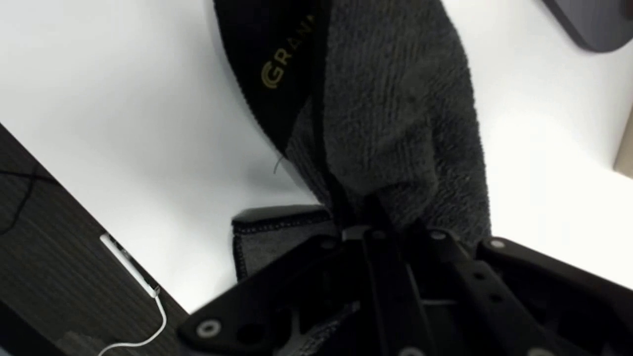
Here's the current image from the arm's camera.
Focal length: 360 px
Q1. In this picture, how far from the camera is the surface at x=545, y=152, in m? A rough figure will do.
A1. The depth is 0.17 metres.

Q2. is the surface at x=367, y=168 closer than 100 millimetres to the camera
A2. no

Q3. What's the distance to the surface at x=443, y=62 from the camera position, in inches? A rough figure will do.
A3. The camera is 6 inches from the surface at x=443, y=62.

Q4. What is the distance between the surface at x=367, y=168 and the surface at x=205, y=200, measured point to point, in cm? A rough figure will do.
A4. About 9 centimetres.

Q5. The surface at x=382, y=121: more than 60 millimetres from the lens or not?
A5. yes

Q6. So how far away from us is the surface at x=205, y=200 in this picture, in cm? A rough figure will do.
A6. Roughly 18 centimetres.

